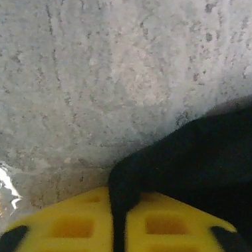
Compared with the fingertips, the black cloth @ (230, 160) sits off to the side by 37 millimetres to the right.
In my own camera frame, to point at the black cloth @ (230, 160) I have to go up.
The camera's distance to the black cloth @ (230, 160) comes out to 86 millimetres.
